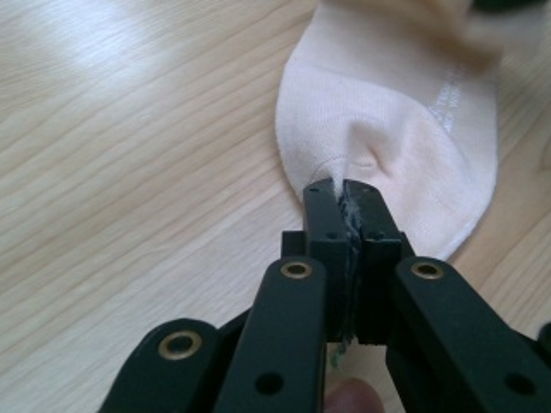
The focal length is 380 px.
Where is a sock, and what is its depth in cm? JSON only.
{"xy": [386, 110], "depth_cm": 12.4}
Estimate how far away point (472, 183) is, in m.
0.115
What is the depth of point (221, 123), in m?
0.132
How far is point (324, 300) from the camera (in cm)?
6.5
